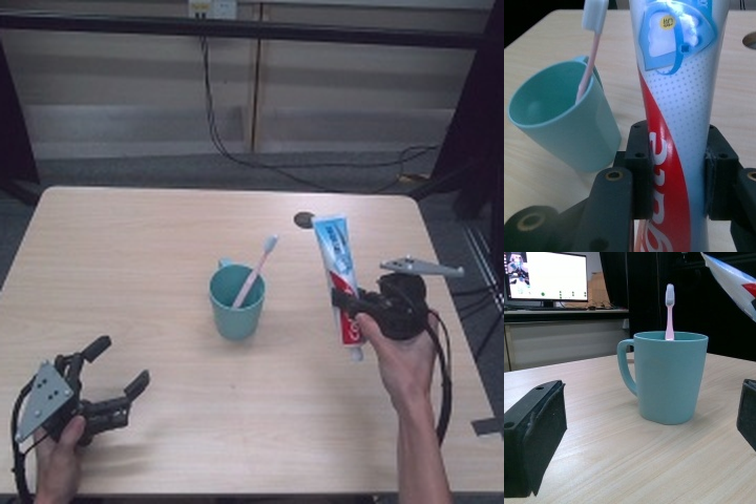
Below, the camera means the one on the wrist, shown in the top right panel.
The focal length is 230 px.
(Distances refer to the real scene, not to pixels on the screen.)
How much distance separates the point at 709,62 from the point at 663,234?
63mm

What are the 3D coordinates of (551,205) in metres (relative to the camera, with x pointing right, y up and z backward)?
(-0.085, -0.088, -0.260)

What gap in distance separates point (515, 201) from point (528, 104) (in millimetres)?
120

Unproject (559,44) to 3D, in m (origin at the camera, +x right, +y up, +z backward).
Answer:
(-0.150, 0.174, -0.503)

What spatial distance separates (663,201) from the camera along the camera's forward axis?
3.22 inches

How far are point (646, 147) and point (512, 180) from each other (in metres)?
0.276

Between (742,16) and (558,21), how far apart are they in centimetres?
43.5

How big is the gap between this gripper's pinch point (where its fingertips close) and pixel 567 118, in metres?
0.108

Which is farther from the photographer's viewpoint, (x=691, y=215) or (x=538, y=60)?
(x=538, y=60)

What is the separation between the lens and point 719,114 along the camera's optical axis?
264 millimetres

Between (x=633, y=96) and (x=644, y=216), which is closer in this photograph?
(x=644, y=216)

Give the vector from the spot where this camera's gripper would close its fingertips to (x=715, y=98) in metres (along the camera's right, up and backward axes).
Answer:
(0.090, 0.042, -0.171)

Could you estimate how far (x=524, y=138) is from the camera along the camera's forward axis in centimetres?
34.7

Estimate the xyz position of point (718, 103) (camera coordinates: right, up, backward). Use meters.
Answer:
(0.111, 0.028, -0.275)

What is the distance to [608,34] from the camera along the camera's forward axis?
469mm

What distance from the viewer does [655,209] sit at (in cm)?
8.4

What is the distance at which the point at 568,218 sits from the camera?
2.53 inches

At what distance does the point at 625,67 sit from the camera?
1.248ft

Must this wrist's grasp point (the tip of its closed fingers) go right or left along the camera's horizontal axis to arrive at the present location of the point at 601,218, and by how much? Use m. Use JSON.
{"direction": "left", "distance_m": 0.026}

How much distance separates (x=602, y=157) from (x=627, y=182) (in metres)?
0.188

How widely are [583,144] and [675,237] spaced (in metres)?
0.156

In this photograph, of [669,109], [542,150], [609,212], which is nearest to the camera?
[609,212]

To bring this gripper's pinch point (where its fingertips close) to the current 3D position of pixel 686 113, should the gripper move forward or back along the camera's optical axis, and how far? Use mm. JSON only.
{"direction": "back", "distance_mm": 34}

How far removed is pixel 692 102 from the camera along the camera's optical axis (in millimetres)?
76

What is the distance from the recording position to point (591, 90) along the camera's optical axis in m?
0.203

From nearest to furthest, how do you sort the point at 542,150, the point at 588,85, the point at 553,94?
the point at 588,85, the point at 553,94, the point at 542,150

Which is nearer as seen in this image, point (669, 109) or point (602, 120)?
point (669, 109)
